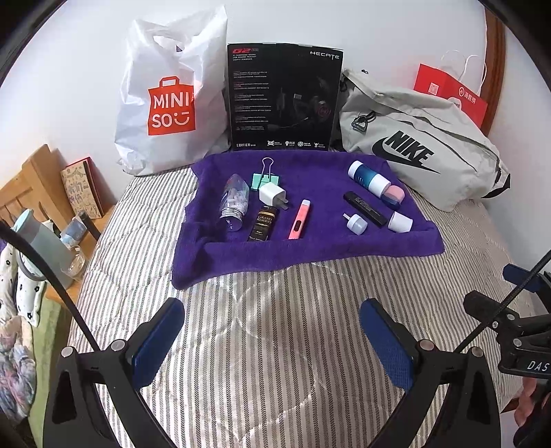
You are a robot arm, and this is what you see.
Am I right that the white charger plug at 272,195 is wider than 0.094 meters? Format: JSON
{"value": false}

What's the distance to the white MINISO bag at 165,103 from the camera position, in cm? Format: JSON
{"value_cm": 26.0}

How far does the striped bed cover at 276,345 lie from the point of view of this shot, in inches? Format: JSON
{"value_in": 7.6}

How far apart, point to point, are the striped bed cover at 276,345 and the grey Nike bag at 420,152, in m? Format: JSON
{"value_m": 0.396}

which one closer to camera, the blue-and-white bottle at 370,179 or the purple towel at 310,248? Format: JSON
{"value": "purple towel"}

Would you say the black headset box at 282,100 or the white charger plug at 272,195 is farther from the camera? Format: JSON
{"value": "black headset box"}

